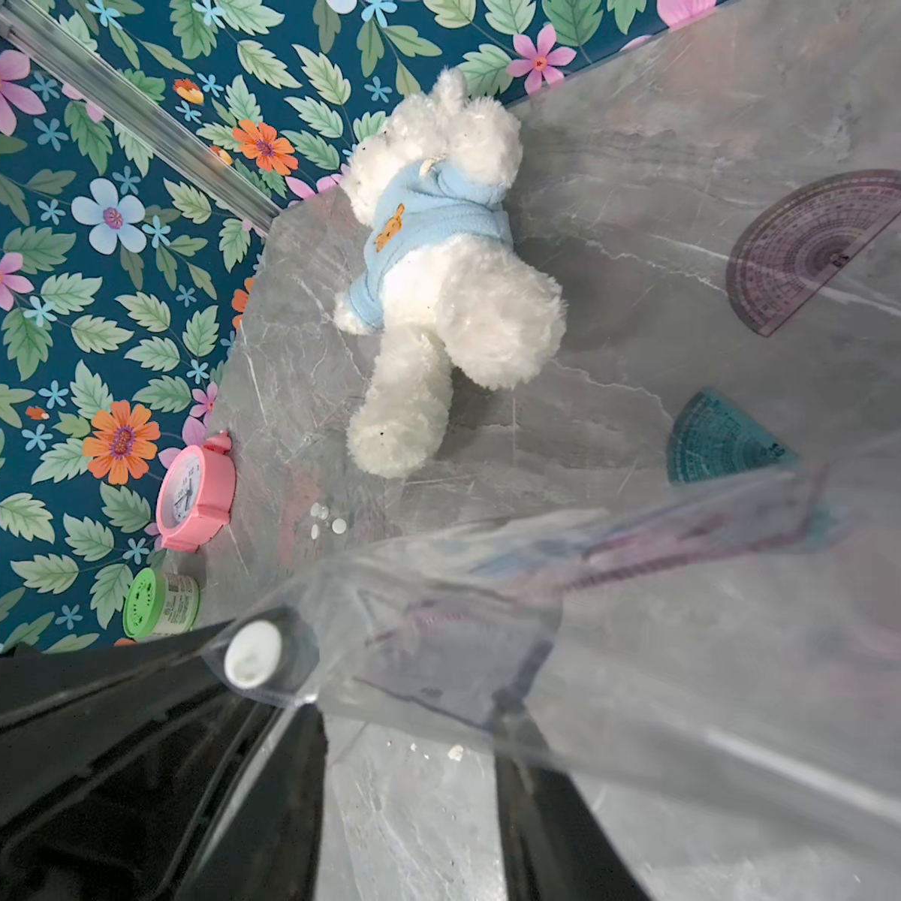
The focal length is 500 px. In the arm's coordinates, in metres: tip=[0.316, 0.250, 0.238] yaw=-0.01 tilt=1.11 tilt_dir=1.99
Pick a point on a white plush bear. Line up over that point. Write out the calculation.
White plush bear: pixel (465, 308)
Going straight down, the gripper lands at: (699, 729)
Gap right in the picture: about -0.041 m
Gap up in the picture: about 0.191 m
Picture right, in the arm's axes = (cos(yaw), sin(yaw)) = (cos(-0.01), sin(-0.01)) = (1.000, -0.010)
Picture up, in the arm's axes = (-sin(yaw), cos(yaw)) = (0.010, 1.000)
Move = gap right * picture right + gap up * picture up = -0.041 * (1.000, -0.010) + 0.191 * (0.010, 1.000) = (-0.039, 0.191) m
Target = tip + move = (0.316, 0.250) + (-0.039, 0.191) = (0.277, 0.441) m
Length of the move = sqrt((-0.039)^2 + 0.191^2) = 0.195 m
Lined up before moving (within 0.02 m)? 0.195 >= 0.02, so no
